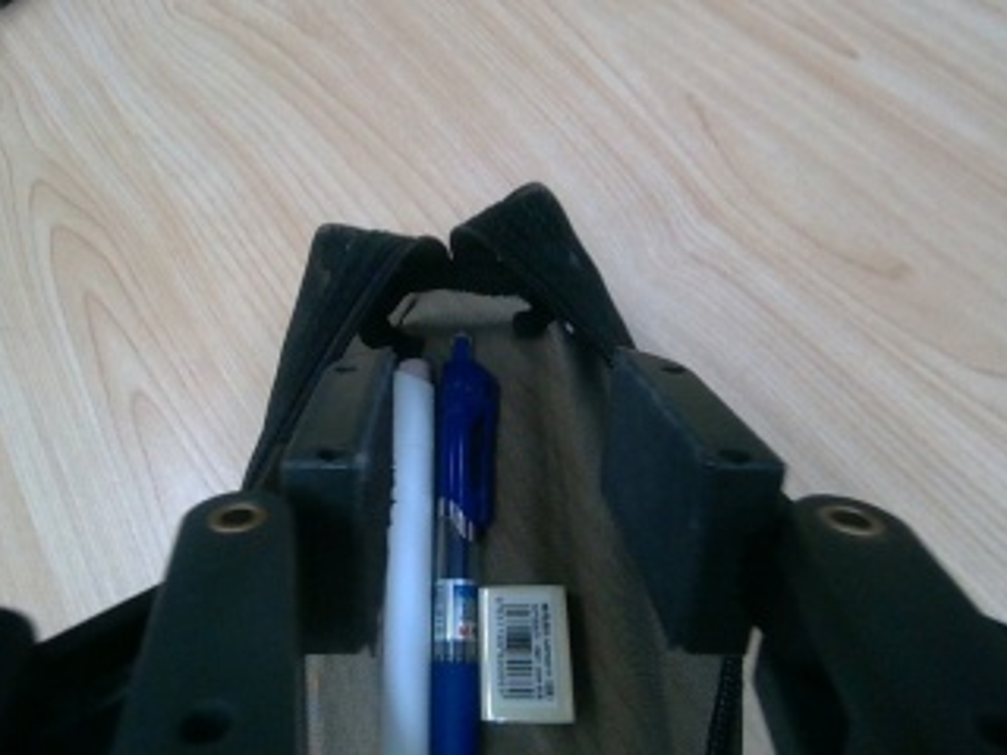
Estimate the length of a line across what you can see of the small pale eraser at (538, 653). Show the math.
Physical span ≈ 2.1 cm
Opposite edges: (484, 655), (569, 653)
Apparent span = √((569 − 484)² + (655 − 653)²) = 85 px
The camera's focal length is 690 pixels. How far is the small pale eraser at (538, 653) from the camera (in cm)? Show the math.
Depth = focal length × physical span ÷ apparent span = 690 × 2.1 ÷ 85 = 17.0 cm
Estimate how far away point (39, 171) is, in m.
0.284
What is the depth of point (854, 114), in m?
0.240
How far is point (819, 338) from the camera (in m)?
0.207
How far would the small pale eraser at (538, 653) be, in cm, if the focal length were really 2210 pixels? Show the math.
Depth = focal length × physical span ÷ apparent span = 2210 × 2.1 ÷ 85 = 54.6 cm
